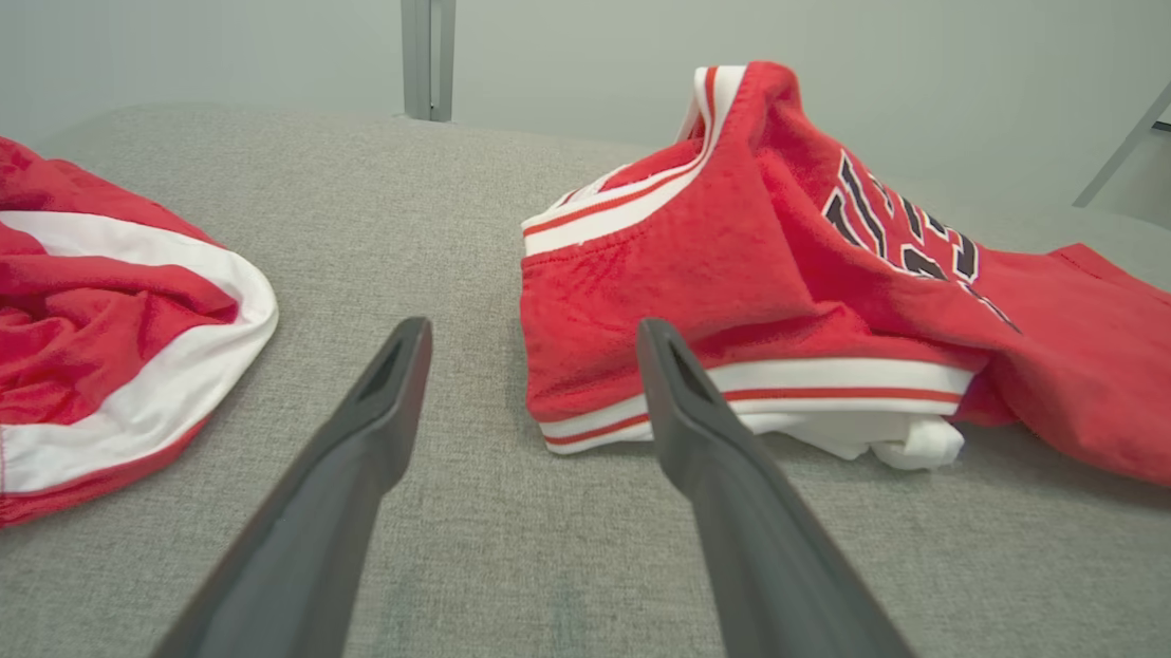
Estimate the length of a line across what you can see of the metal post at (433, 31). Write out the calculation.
Real size ≈ 6.2 cm
Edge pixels: (401, 30), (454, 32)
Apparent size = √((454 - 401)² + (32 - 30)²) = 53 px
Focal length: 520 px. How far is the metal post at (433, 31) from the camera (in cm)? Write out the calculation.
Distance = focal length · real size / apparent size = 520 · 6.2 / 53 = 60.8 cm
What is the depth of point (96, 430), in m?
0.15
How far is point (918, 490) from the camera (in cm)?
18.2
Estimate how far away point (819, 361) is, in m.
0.16
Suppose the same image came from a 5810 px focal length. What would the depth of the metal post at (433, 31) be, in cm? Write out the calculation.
Distance = focal length · real size / apparent size = 5810 · 6.2 / 53 = 679.7 cm
